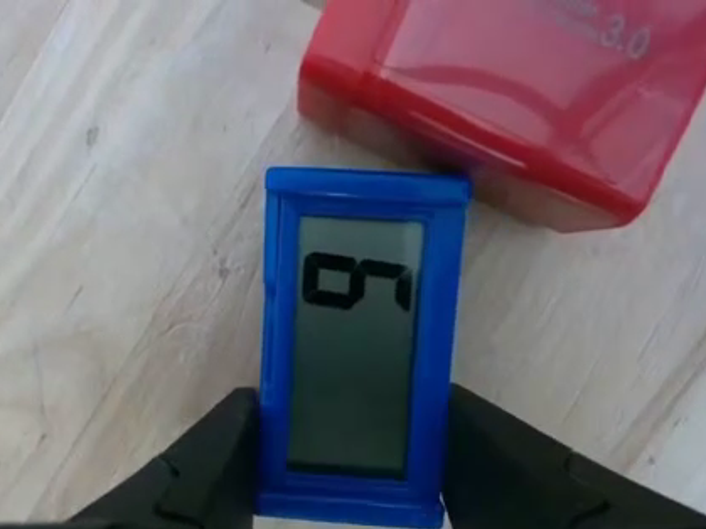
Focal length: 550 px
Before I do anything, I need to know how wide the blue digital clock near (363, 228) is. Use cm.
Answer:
3.2
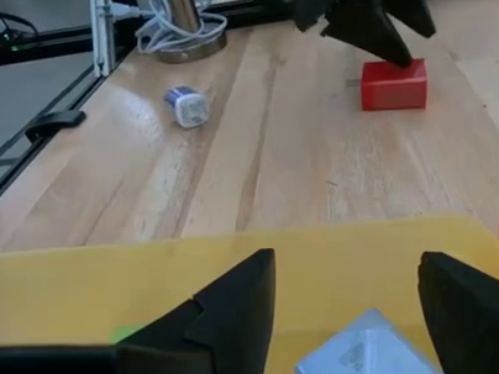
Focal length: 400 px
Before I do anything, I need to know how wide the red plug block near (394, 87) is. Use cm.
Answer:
5.4
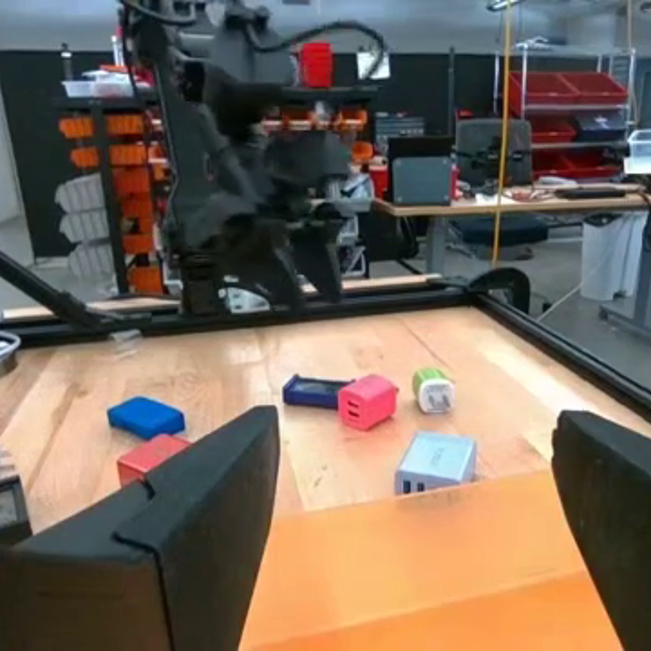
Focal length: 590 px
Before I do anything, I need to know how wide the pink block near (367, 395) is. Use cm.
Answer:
5.3
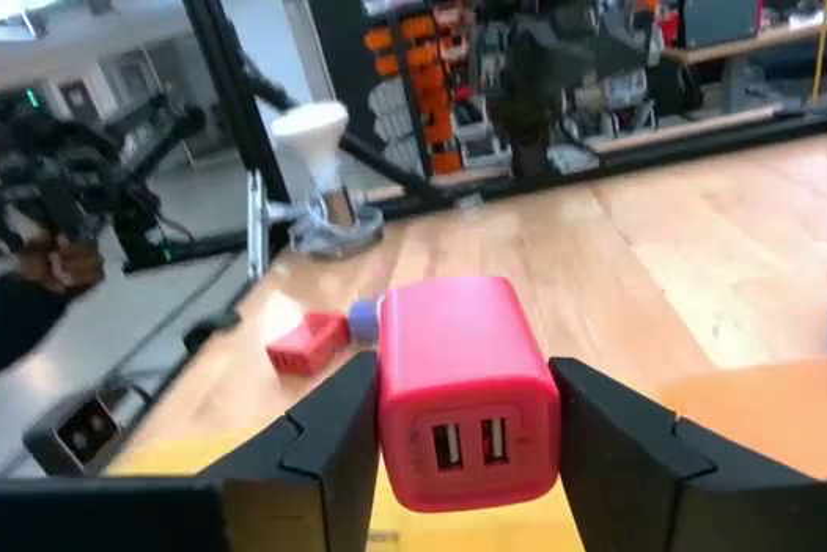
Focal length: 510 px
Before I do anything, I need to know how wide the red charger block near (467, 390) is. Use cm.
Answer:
2.9
